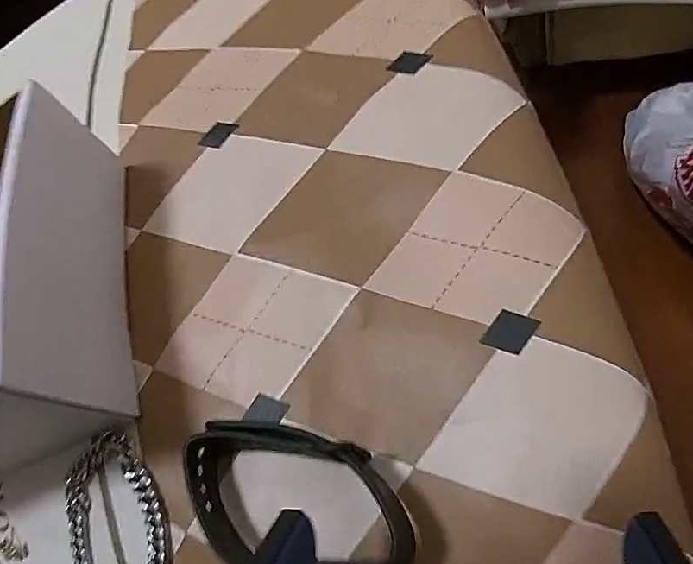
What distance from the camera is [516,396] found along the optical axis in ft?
0.49

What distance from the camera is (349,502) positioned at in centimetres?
15.3

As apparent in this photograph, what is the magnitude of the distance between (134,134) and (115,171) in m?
0.03

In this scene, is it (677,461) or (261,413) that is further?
(677,461)

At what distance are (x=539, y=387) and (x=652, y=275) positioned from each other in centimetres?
52.2

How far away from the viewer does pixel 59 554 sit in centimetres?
17.7

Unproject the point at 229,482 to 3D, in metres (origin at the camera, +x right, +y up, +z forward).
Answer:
(-0.041, -0.064, 0.166)

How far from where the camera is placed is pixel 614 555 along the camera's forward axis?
4.91 inches

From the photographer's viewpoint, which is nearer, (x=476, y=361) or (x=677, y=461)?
(x=476, y=361)

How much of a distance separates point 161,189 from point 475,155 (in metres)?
0.13

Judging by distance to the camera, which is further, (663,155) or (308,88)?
(663,155)

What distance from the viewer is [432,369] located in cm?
16.0

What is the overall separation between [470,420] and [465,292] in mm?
40

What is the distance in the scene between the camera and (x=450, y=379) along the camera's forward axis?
157 millimetres

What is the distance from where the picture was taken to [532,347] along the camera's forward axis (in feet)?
0.50

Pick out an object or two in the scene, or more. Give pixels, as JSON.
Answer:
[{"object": "thick chain", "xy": [114, 535]}, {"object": "black band", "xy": [299, 494]}]

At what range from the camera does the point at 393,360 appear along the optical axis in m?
0.16

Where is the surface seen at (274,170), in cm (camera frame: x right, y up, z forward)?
(-2.9, 4.3, 20.4)
